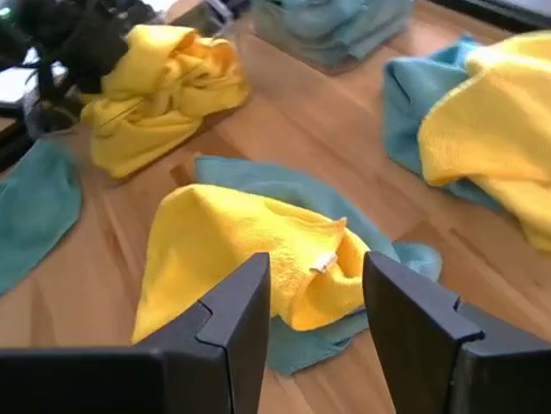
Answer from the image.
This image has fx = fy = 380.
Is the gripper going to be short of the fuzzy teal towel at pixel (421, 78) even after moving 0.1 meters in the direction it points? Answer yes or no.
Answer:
yes
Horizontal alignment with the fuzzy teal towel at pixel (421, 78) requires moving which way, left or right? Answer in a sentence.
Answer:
The lateral correction needed for the fuzzy teal towel at pixel (421, 78) is to the right.
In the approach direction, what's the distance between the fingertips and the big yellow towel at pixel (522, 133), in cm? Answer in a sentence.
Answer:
The forward distance from the fingertips along the approach axis to the big yellow towel at pixel (522, 133) is 19.9 centimeters.
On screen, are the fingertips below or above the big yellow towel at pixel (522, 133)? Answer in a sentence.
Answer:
The fingertips appear below the big yellow towel at pixel (522, 133) in the frame.
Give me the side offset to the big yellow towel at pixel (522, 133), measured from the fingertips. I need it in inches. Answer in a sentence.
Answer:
In the left-right direction, the big yellow towel at pixel (522, 133) is displaced from the claw by 6.8 inches right.
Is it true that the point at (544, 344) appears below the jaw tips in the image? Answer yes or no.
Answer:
Yes.
